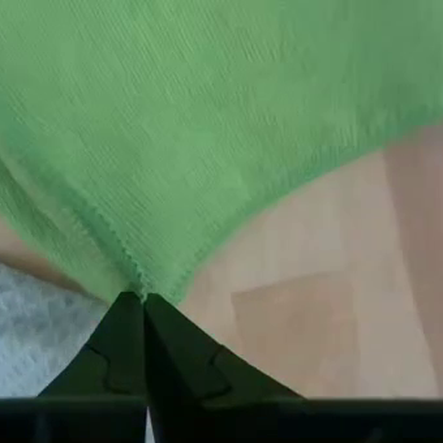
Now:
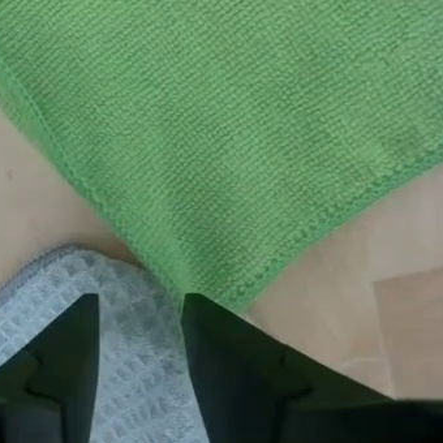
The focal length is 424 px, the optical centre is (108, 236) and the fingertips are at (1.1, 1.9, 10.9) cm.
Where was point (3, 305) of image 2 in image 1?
out of view
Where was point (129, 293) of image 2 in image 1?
[25, 300]
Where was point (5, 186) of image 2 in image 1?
out of view
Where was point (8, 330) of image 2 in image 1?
out of view
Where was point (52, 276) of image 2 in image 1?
out of view
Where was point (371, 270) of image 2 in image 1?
[230, 283]
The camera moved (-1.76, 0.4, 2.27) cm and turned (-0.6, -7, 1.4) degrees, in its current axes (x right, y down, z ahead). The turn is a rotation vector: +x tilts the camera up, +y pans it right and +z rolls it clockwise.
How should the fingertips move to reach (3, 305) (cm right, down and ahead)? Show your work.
Same point in image 1: out of view, so can't triangulate
Depth by eye ≈ 15.9 cm
Right of the camera = (x - centre x) · depth / focal length = (3 - 108) · 15.9 / 424 = -3.9 cm
Down from the camera = (y - centre y) · depth / focal length = (305 - 236) · 15.9 / 424 = 2.6 cm
From the fingertips = (right, down, depth) - fingertips = (-3.9, 2.6, 15.9) - (1.1, 1.9, 10.9) = (-5.0, 0.7, 5.0) cm
Between the fingers? no
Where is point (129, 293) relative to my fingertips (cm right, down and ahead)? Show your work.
Same point in image 1: (25, 300)
Lens distortion: small
Without the rotation = (25, 300) rotated by (0.6, 7, -1.4) degrees = (79, 296)
Parallax in x = 79 - 129 = -50 px
Pixels from centre = 79 - 108 = -29 px
Depth = (focal length · move right - pixels from centre · move ahead) / parallax = (424 · (-1.76) - (-29) · 2.27) / (-50) = (-746.24 - (-65.83)) / (-50) = -680.41 / (-50) = 13.6 cm
Right of the camera = (x - centre x) · depth / focal length = (129 - 108) · 13.6 / 424 = 0.7 cm
Down from the camera = (y - centre y) · depth / focal length = (293 - 236) · 13.6 / 424 = 1.8 cm
From the fingertips = (right, down, depth) - fingertips = (0.7, 1.8, 13.6) - (1.1, 1.9, 10.9) = (-0.4, -0.1, 2.7) cm
Between the fingers? no
